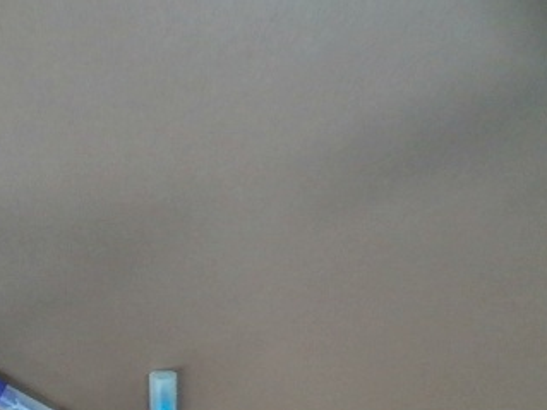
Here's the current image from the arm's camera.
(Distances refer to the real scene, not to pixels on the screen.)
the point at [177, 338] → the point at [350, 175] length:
0.133 m
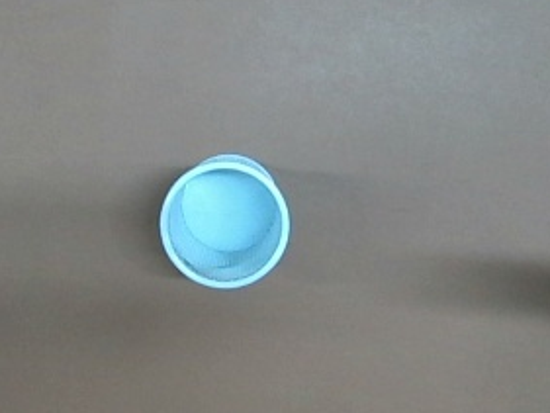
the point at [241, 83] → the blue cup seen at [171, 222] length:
0.131 m
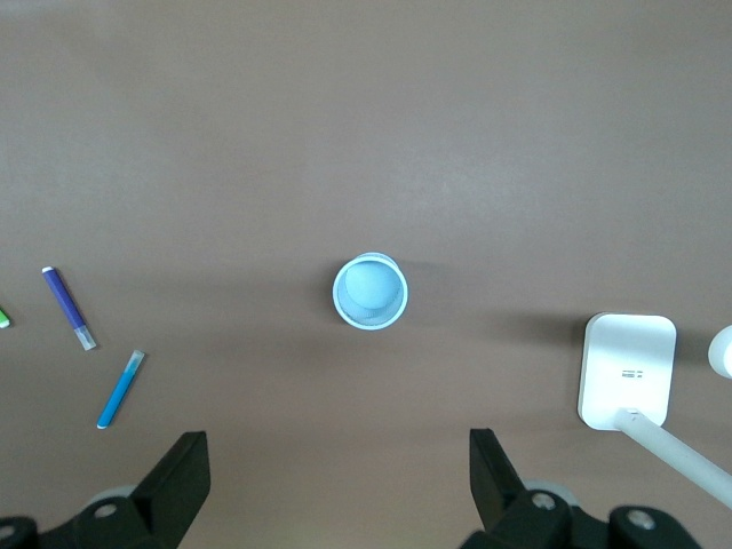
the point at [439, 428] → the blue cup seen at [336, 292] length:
0.266 m
